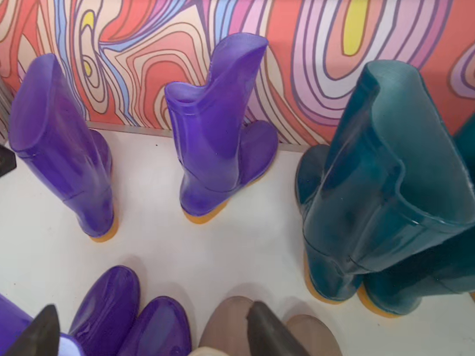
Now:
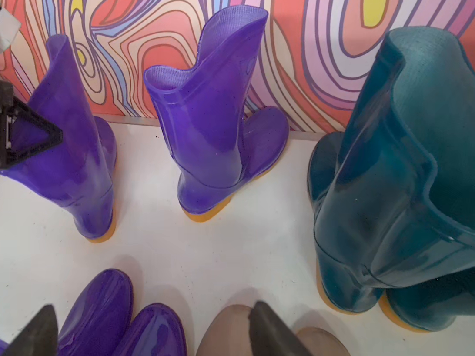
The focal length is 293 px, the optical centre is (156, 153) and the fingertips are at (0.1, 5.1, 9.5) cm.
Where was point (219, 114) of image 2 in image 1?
[223, 126]
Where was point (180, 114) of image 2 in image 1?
[194, 124]
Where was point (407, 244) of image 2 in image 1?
[382, 232]
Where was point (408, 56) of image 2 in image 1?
[382, 83]
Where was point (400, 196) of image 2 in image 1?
[376, 194]
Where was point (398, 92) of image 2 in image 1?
[375, 112]
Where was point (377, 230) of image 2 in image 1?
[358, 223]
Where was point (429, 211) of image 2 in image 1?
[400, 202]
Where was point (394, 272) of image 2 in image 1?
[371, 258]
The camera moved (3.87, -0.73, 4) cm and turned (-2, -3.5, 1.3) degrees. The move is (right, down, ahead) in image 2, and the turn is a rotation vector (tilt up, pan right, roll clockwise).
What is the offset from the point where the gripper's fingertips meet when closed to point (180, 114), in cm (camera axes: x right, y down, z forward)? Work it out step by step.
In image 1: (194, 124)
Lens distortion: small
Corrected for the turn = (194, 124) rotated by (2, 3.5, -1.3) degrees = (212, 112)
Parallax in x = 212 - 180 = 32 px
Pixels from centre = 212 - 156 = 56 px
Depth = (focal length * move right - pixels from centre * move ahead) / parallax = (293 * 3.87 - 56 * 4) / 32 = (1133.91 - 224) / 32 = 909.91 / 32 = 28.4 cm
Right of the camera ~ 2.4 cm
Down from the camera ~ -3.5 cm
Offset = (right, down, depth) - fingertips = (2.4, -3.5, 28.4) - (0.1, 5.1, 9.5) = (2.3, -8.6, 18.9) cm
Would the fingertips close on that exact spot? no
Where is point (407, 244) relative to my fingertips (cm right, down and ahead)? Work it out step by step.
In image 1: (382, 232)
Lens distortion: small
Corrected for the turn = (382, 232) rotated by (2, 3.5, -1.3) degrees = (412, 219)
Parallax in y = 219 - 244 = -25 px
Pixels from centre = 219 - 153 = 66 px
Depth = (focal length * move down - pixels from centre * move ahead) / parallax = (293 * (-0.73) - 66 * 4) / (-25) = (-213.89 - 264) / (-25) = -477.89 / (-25) = 19.1 cm
Right of the camera ~ 16.5 cm
Down from the camera ~ 5.6 cm
Offset = (right, down, depth) - fingertips = (16.5, 5.6, 19.1) - (0.1, 5.1, 9.5) = (16.4, 0.5, 9.6) cm
Would the fingertips close on that exact spot? no
